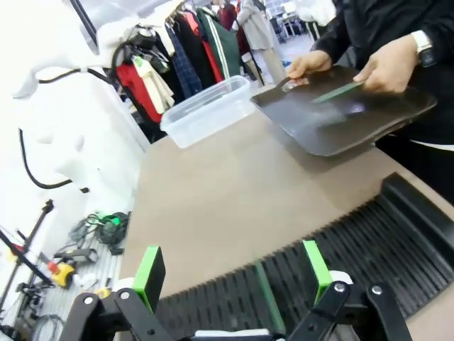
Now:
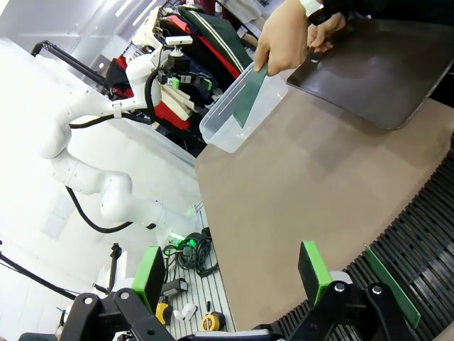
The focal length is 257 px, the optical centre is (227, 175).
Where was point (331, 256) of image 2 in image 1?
[226, 259]
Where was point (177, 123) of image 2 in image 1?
[152, 113]
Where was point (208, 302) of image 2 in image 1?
[109, 278]
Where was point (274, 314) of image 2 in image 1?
hidden
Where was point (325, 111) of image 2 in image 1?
[278, 136]
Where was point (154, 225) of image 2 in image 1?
[88, 190]
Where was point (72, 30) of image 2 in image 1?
out of view
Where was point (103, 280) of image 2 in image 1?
[25, 229]
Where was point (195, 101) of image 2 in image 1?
[176, 99]
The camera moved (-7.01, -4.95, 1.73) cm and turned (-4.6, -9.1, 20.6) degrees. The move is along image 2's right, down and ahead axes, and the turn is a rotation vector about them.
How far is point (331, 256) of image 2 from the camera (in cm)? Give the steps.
Match in image 1: (226, 259)
Lens distortion: too large to triangulate
Estimated depth ≈ 39.4 cm
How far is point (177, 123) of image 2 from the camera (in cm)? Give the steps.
Match in image 1: (152, 113)
Lens distortion: small
Corrected for the turn = (152, 113) rotated by (4.6, 9.1, -20.6) degrees = (173, 117)
Shift in y = 117 - 123 = -6 px, too small to triangulate
Estimated depth ≈ 219.4 cm
